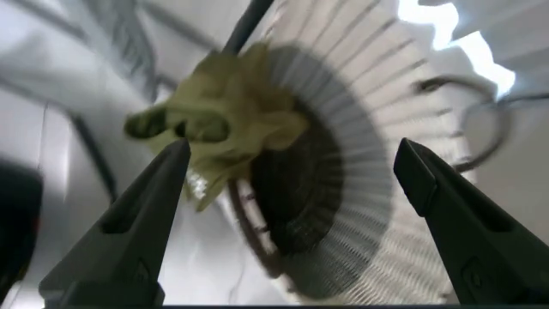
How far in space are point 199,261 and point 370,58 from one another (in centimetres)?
60.4

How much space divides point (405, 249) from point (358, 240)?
120 mm

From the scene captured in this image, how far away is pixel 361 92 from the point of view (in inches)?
18.93

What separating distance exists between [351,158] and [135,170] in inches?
20.04

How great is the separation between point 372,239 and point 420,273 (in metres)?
0.12

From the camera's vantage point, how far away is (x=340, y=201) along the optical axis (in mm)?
688

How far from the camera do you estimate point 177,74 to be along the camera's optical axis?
692 mm

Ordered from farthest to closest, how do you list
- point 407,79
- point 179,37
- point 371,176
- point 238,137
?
point 179,37
point 371,176
point 407,79
point 238,137

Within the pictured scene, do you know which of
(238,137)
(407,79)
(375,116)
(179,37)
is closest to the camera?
(238,137)

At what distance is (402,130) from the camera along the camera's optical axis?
0.46m

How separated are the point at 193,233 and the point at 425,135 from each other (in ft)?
1.83

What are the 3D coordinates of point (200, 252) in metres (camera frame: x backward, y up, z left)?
(-0.699, -0.252, 0.182)

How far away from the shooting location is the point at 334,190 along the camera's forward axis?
2.335 ft

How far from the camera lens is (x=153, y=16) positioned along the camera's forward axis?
2.203 ft

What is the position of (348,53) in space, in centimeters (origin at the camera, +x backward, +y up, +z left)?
(-43.9, 15.9, -12.2)

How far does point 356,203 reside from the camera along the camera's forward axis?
2.088 ft

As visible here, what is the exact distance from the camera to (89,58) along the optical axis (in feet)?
2.04

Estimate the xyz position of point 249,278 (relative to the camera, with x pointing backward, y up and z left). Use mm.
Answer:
(-742, -338, 62)

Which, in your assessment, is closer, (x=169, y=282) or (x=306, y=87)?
(x=306, y=87)

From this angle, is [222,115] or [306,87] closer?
[222,115]

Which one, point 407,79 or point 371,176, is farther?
point 371,176

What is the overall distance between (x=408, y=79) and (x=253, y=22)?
0.776ft

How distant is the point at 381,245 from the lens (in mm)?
540
